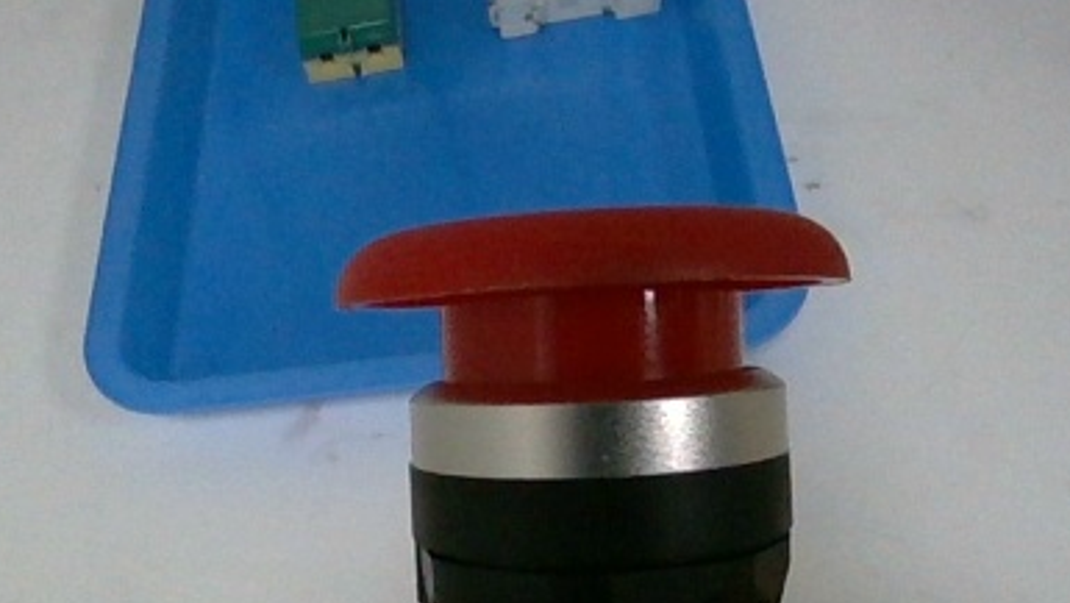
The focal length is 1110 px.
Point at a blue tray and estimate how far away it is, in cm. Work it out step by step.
Pixel: (257, 176)
Endpoints: (119, 148), (754, 52)
Apparent size = √((754 - 119)² + (148 - 52)²) = 642 px
Actual size ≈ 26.7 cm
Distance = focal length × actual size / apparent size = 1110 × 26.7 / 642 = 46.2 cm
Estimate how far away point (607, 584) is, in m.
0.076
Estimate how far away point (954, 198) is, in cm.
43.5
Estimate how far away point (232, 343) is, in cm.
44.7
